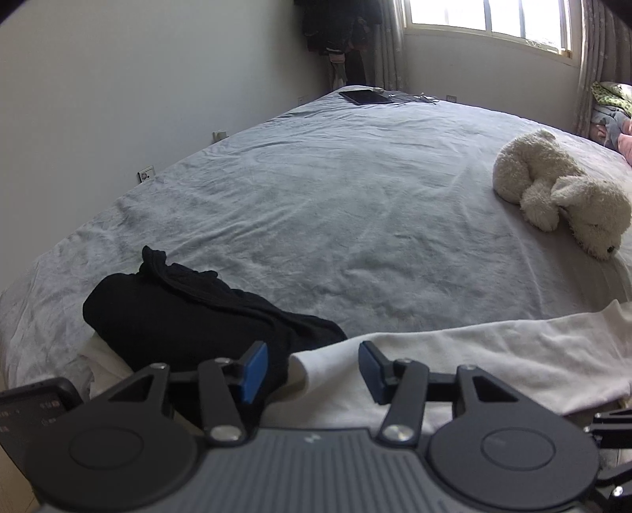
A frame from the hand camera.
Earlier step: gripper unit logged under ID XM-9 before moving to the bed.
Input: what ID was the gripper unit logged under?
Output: It was logged under XM-9.
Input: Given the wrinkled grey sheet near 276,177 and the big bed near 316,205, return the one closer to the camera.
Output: The big bed.
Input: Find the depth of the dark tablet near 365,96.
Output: ~45.9 inches.
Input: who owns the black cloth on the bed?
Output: Can't tell who owns it from the photo.
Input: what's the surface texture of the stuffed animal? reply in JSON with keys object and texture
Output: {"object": "stuffed animal", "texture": "fluffy"}
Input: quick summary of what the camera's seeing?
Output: A bed with a wrinkled grey sheet, a fluffy white stuffed animal and some black and white fabric on it, with a gripper in the foreground and a window at the back.
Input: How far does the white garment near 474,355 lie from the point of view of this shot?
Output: ~8.8 inches.
